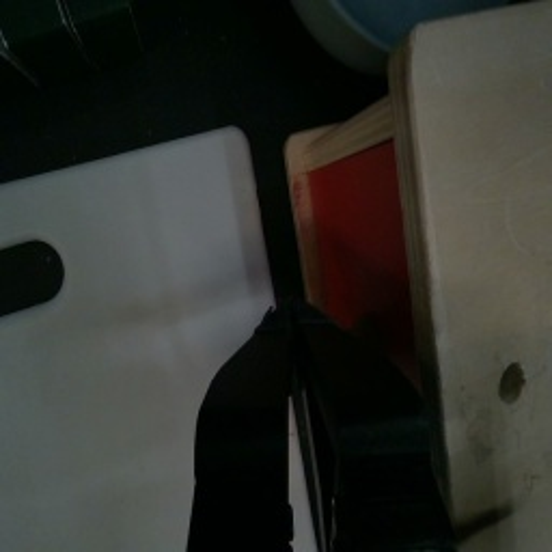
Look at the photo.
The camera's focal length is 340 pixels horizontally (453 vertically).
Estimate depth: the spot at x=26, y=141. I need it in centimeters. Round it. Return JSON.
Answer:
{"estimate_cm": 16}
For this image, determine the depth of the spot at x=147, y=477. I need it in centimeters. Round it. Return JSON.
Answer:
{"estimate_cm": 19}
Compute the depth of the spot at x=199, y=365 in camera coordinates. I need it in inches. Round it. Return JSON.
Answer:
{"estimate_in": 8}
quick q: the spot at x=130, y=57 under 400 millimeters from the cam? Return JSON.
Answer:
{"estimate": true}
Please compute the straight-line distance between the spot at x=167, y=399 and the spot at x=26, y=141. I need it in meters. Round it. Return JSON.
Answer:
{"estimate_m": 0.12}
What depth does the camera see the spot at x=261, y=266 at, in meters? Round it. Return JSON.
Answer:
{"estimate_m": 0.20}
